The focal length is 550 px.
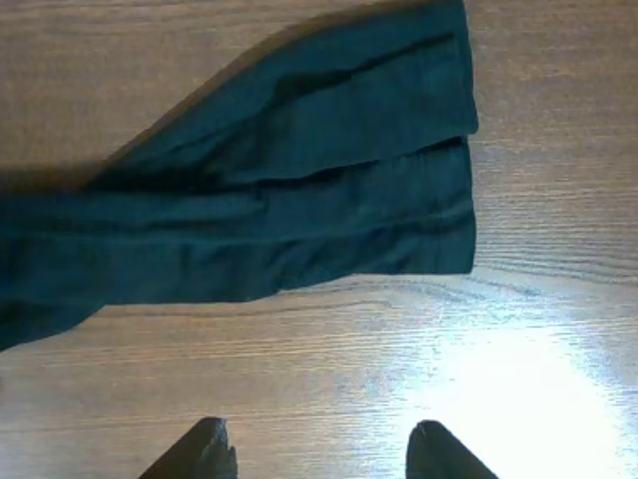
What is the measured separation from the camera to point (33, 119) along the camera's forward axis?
314 millimetres

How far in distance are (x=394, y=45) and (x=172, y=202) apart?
15.4 centimetres

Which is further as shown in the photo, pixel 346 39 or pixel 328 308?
pixel 328 308

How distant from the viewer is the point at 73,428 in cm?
35.4

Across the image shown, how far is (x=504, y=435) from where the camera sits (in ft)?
1.225

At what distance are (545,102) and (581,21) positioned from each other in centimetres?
5.0

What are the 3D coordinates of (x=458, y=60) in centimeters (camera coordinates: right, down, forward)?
(8.0, -10.2, 31.4)

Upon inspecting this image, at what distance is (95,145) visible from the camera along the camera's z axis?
1.045 feet

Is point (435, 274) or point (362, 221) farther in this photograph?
point (435, 274)

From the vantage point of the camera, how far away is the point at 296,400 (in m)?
0.358

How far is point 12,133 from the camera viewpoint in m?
0.314

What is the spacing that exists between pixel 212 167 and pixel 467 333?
191 millimetres

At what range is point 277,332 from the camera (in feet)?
1.141

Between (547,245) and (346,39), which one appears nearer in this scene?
(346,39)

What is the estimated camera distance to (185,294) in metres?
0.334

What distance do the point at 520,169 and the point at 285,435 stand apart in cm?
22.7

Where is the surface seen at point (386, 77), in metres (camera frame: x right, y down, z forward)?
(0.038, -0.091, 0.310)

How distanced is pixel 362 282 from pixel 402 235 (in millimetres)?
40

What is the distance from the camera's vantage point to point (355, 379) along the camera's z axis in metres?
0.358

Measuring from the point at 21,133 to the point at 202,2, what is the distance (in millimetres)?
128

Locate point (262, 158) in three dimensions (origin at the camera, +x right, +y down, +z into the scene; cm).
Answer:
(-3.2, -4.5, 31.1)
